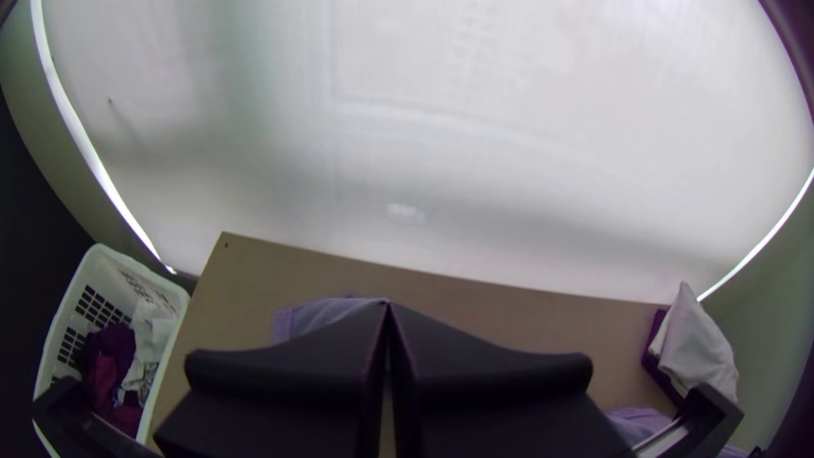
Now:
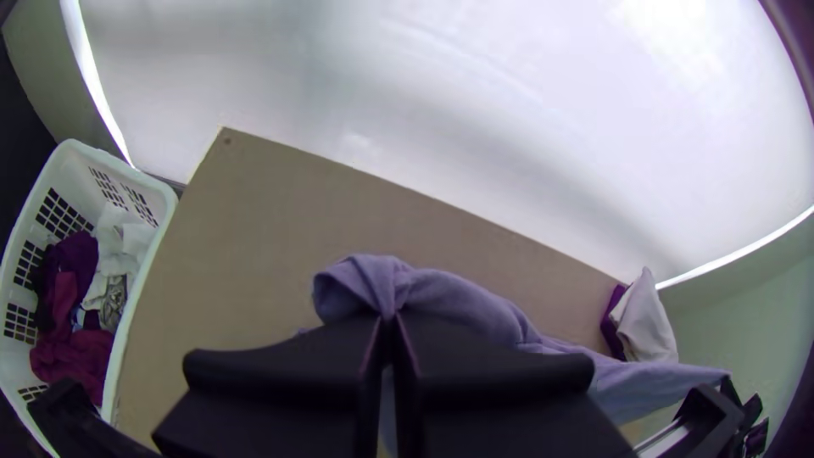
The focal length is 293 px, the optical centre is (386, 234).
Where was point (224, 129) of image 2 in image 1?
[223, 234]
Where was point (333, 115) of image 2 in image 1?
[311, 209]
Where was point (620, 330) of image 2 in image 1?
[661, 363]
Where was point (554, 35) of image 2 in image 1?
[479, 69]
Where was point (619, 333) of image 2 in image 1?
[661, 367]
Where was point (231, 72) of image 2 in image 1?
[216, 183]
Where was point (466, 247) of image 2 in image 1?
[465, 316]
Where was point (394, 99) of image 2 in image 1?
[356, 185]
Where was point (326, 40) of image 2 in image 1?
[278, 144]
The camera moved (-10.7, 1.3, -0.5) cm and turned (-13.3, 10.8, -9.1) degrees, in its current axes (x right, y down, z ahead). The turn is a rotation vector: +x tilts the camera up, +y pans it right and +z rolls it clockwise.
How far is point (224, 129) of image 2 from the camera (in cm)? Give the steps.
In image 1: (223, 234)
Lens distortion: too large to triangulate
Estimated depth ≈ 40.2 cm
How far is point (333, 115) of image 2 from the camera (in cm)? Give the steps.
In image 1: (311, 209)
Lens distortion: too large to triangulate
Estimated depth ≈ 41.1 cm
